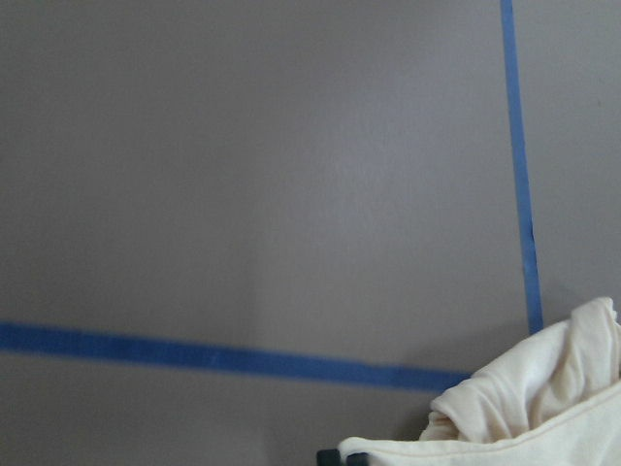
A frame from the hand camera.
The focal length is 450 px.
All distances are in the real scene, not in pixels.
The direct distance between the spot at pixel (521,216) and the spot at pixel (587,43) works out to 0.179 metres.
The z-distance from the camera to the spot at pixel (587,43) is 0.341 metres.
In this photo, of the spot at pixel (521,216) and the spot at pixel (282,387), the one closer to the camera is the spot at pixel (282,387).
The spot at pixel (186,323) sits 0.186 metres from the camera.
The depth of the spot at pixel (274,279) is 0.204 metres.
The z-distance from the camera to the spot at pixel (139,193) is 0.198 metres.
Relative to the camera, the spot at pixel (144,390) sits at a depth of 0.173 metres.
